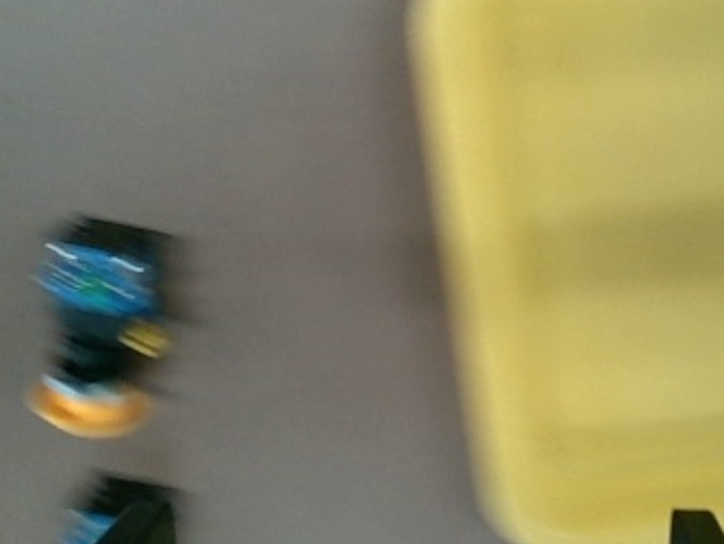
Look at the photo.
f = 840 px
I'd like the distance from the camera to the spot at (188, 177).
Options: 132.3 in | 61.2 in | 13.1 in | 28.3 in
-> 13.1 in
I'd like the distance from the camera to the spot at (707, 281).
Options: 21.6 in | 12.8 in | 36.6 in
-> 12.8 in
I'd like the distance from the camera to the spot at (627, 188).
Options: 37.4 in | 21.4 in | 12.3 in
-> 12.3 in
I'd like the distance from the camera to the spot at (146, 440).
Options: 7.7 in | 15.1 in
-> 15.1 in
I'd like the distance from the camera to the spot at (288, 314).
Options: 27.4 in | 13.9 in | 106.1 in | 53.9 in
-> 13.9 in
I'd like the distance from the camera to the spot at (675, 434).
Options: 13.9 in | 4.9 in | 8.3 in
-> 13.9 in
